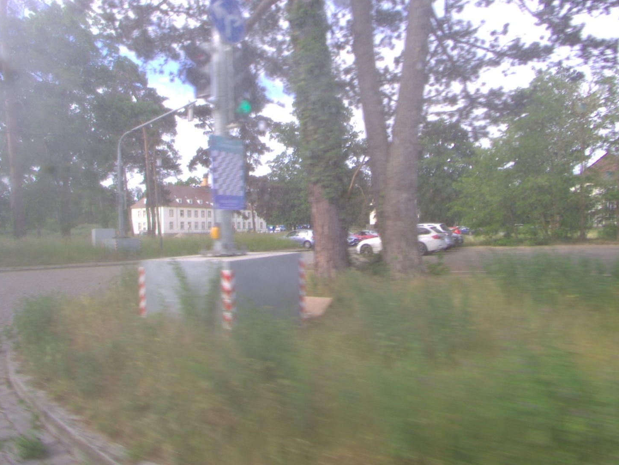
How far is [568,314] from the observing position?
4.89m

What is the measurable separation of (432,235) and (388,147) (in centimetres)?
1265

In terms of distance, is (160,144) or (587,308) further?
(160,144)

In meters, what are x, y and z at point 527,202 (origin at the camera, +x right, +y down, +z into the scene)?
(12.25, -1.62, 23.61)

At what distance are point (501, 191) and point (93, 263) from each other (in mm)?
22431

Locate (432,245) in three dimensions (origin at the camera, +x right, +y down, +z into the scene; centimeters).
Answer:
(588, 61, 2005)

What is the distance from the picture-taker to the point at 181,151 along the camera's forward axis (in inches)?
2414

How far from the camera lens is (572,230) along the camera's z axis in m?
26.2

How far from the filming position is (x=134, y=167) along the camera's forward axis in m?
64.6

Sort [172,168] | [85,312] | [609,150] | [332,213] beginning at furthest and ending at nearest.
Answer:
[172,168]
[609,150]
[332,213]
[85,312]

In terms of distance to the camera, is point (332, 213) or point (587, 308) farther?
point (332, 213)

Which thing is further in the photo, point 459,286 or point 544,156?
point 544,156

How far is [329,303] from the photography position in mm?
6315

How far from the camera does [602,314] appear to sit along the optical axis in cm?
496

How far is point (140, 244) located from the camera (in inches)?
909

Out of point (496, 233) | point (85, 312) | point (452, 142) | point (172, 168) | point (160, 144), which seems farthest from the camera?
point (172, 168)

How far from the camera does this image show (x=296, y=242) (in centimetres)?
3210

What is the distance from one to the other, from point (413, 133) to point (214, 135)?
4489 millimetres

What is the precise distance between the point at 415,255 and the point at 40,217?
111 feet

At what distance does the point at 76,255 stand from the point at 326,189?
18.3 meters

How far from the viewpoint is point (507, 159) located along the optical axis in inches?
937

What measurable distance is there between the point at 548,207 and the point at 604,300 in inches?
941

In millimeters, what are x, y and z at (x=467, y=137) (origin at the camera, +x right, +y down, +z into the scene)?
(5059, -2934, 13476)
